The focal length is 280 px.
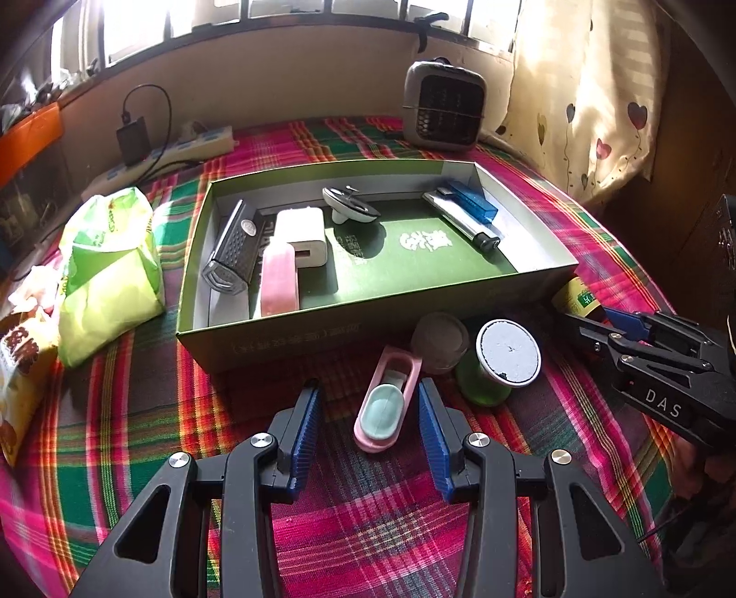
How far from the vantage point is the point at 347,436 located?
0.383 ft

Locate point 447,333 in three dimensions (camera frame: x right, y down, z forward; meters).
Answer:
(0.039, 0.010, 0.134)

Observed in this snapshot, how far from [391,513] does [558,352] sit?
0.14 meters

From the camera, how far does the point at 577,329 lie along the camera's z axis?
138 mm

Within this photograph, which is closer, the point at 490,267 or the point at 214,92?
the point at 490,267

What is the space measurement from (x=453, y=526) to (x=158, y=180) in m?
0.44

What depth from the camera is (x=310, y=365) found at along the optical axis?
13.6 cm

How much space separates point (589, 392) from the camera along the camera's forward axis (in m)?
0.13

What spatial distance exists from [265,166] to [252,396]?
0.26 metres

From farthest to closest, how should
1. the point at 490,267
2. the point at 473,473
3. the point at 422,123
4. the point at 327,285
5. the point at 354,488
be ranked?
the point at 422,123
the point at 490,267
the point at 327,285
the point at 354,488
the point at 473,473

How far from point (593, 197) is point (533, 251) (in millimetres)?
470

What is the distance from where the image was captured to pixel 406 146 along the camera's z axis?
348 mm

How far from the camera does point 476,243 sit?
0.20m

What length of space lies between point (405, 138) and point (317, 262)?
288 mm

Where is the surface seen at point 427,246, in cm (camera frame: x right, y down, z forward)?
(4.3, -4.8, 19.7)

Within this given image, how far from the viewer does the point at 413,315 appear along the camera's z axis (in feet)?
0.44

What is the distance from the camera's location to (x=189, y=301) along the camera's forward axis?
0.12 meters

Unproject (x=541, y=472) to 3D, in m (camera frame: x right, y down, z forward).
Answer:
(0.052, 0.048, 0.063)

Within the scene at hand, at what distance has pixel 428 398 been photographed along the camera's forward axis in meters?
0.10

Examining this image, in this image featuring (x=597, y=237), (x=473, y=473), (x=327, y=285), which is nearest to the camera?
(x=473, y=473)

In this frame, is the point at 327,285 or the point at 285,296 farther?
the point at 327,285

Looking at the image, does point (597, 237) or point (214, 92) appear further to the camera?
point (214, 92)

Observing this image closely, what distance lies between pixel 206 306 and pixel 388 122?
0.46 meters
